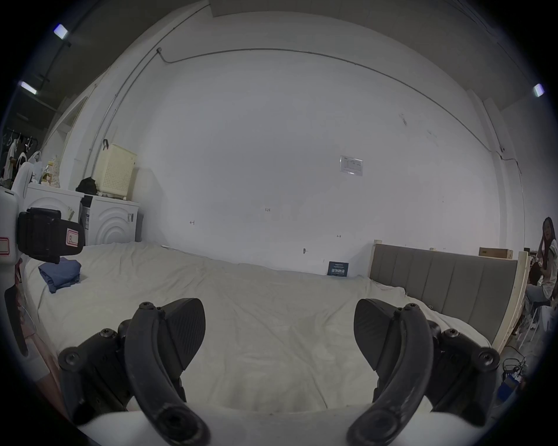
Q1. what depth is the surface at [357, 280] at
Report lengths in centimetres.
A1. around 112.3 centimetres

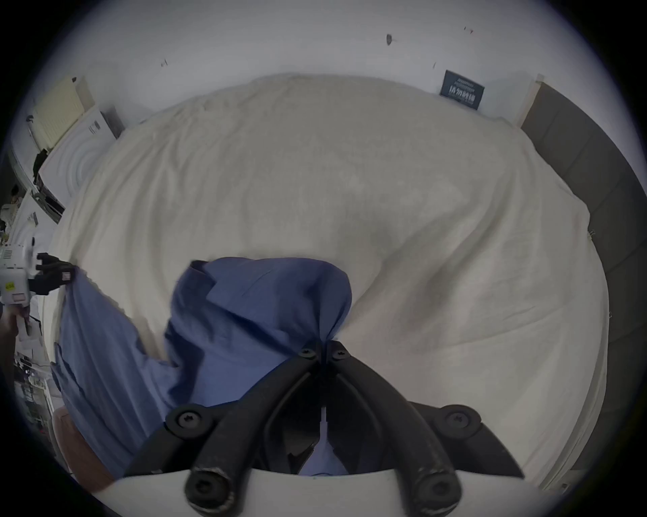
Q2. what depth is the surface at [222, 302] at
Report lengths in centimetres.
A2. around 12.6 centimetres

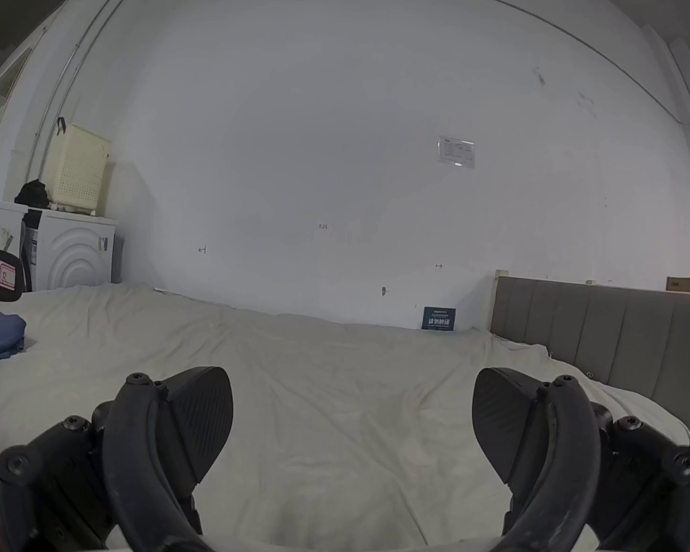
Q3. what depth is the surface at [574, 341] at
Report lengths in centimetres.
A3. around 63.4 centimetres

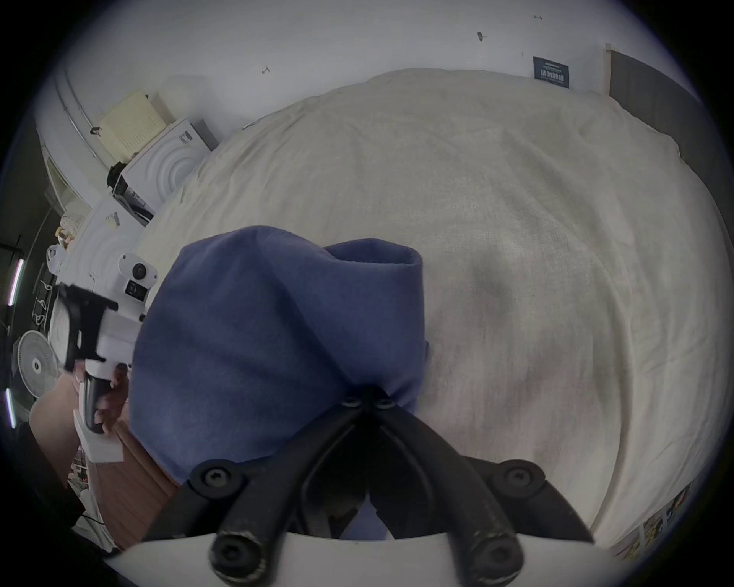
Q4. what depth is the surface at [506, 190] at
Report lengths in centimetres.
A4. around 13.7 centimetres

